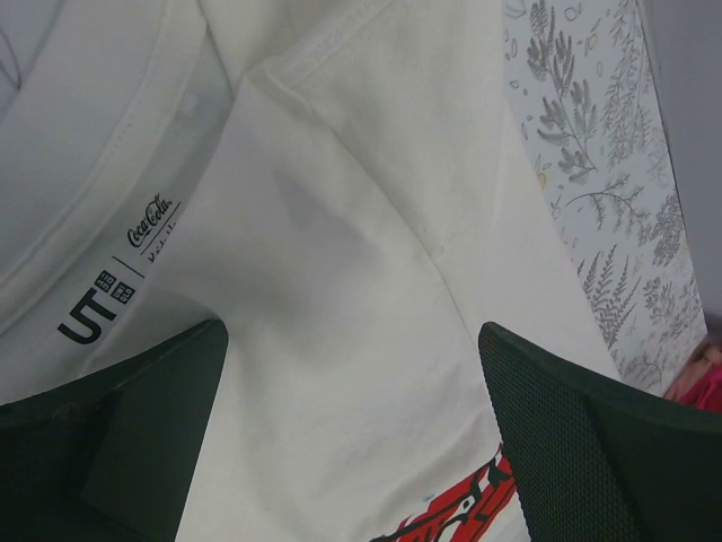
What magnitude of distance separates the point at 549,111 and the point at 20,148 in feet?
0.67

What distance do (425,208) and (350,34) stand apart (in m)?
0.07

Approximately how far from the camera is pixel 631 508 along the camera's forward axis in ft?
0.22

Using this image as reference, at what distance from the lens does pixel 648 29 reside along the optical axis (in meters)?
0.23

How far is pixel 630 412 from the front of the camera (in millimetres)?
72

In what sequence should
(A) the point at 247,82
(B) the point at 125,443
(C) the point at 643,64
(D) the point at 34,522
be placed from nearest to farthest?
(D) the point at 34,522, (B) the point at 125,443, (A) the point at 247,82, (C) the point at 643,64

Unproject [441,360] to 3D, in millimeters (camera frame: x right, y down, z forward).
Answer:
(43, 41, 212)

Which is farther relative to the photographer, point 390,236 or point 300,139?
point 390,236

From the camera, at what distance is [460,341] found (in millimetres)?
218

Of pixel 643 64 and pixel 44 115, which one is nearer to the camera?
pixel 44 115

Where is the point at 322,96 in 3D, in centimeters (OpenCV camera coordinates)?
(-1.0, -5.6, 14.0)

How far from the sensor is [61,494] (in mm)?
68

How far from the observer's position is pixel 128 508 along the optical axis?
0.287 feet

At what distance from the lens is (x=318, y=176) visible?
5.75 inches

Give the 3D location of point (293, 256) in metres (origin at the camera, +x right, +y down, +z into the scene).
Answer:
(-0.020, -0.006, 0.150)

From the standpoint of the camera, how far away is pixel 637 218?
30.4cm

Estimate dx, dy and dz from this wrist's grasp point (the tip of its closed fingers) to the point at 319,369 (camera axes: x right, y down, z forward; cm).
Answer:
(-1.1, 1.9, 2.3)

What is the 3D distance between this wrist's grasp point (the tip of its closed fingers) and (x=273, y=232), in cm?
4.0

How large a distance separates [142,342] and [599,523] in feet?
0.41

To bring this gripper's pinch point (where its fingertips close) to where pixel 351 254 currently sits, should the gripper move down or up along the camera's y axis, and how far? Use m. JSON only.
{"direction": "up", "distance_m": 0.025}

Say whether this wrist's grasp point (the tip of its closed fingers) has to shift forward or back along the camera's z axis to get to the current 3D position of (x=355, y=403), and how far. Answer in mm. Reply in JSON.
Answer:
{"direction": "forward", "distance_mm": 39}

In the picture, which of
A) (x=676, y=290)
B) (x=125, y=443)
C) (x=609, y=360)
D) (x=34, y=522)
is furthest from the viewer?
(x=676, y=290)

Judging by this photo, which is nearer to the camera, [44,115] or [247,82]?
[44,115]

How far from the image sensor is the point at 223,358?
14.7 centimetres

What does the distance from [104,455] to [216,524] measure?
0.10 metres

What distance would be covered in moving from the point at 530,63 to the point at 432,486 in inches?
8.46

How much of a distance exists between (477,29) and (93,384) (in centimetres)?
16.4
